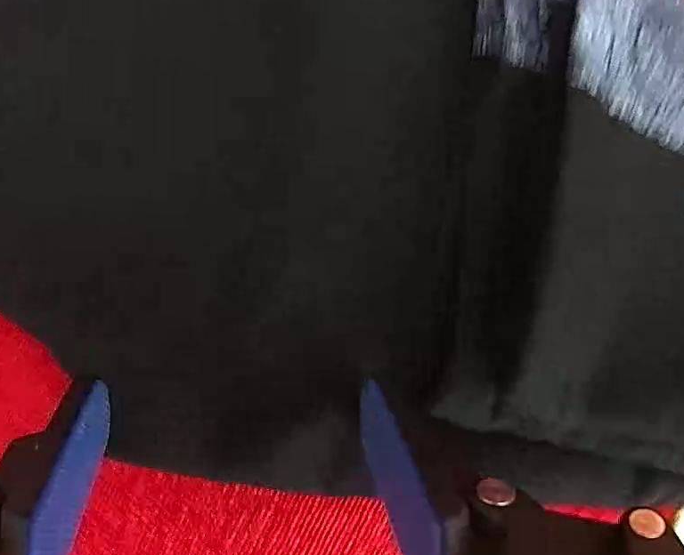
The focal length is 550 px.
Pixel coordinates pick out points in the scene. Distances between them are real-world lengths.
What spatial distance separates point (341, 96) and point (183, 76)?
0.169 feet

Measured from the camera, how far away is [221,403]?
0.467 ft

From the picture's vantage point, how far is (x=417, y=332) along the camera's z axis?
0.140m

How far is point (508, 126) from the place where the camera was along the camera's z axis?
0.468 feet

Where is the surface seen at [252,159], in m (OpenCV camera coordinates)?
(-0.025, -0.034, 0.153)

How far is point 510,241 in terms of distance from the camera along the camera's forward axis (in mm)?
135

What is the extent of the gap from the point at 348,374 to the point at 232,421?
3.3cm

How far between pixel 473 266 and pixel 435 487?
0.064m

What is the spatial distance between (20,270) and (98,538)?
0.316 feet

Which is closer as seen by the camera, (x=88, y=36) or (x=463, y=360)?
(x=463, y=360)

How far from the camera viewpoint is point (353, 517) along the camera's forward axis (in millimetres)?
153

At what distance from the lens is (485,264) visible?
13.5 centimetres

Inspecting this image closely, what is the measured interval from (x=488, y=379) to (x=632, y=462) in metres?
0.051

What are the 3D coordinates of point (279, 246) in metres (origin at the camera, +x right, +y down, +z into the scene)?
(-0.017, -0.008, 0.149)

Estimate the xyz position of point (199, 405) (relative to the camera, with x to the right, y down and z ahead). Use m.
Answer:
(-0.038, 0.035, 0.143)

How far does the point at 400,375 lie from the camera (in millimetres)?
137

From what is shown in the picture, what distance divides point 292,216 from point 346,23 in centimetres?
6.4

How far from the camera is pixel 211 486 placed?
0.156 m

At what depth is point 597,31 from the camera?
0.134 metres
